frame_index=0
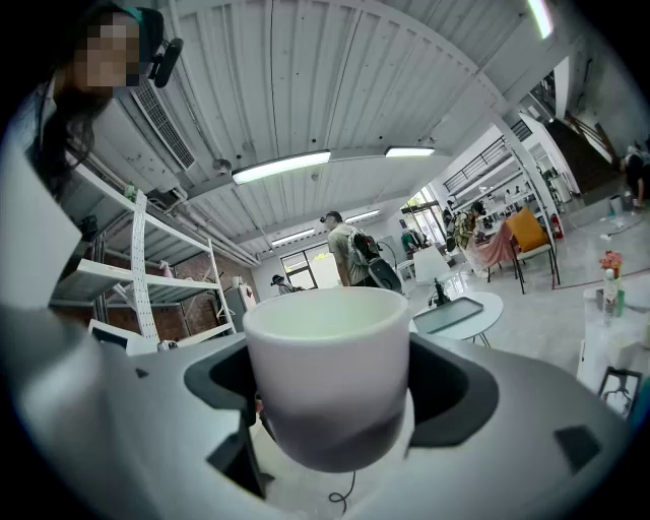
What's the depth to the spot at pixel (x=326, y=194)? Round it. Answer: In camera coordinates, the spot at pixel (x=326, y=194) has a depth of 3.3 meters.
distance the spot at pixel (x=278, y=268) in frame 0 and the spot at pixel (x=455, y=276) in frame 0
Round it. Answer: The 3D distance between the spot at pixel (x=278, y=268) in frame 0 and the spot at pixel (x=455, y=276) in frame 0 comes to 5.0 meters.
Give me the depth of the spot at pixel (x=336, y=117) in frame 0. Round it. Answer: The spot at pixel (x=336, y=117) in frame 0 sits 1.5 meters from the camera.
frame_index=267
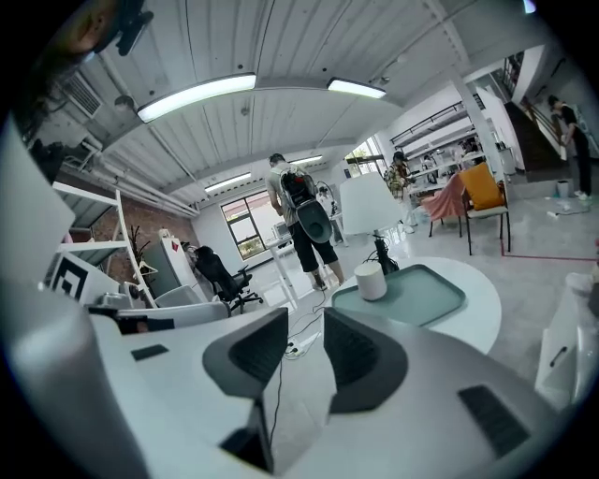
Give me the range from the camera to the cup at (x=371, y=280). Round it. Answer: Looking through the camera, the cup at (x=371, y=280) is about 0.4 meters away.
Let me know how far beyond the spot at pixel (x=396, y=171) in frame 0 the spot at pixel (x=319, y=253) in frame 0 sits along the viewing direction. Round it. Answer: Behind the spot at pixel (x=396, y=171) in frame 0, at a greater camera distance, sits the spot at pixel (x=319, y=253) in frame 0, by 1.8 meters.
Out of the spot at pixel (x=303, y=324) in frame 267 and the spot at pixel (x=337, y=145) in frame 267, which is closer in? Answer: Of the spot at pixel (x=303, y=324) in frame 267 and the spot at pixel (x=337, y=145) in frame 267, the lower depth value goes to the spot at pixel (x=303, y=324) in frame 267.
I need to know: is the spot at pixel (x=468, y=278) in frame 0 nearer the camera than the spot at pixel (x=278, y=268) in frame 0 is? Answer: yes
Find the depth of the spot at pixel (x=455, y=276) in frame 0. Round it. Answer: The spot at pixel (x=455, y=276) in frame 0 lies at roughly 2.9 meters from the camera.
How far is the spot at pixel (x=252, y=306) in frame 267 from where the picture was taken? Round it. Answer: The spot at pixel (x=252, y=306) in frame 267 is at a depth of 2.0 meters.
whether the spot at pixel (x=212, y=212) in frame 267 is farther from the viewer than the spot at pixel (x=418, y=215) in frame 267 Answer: yes
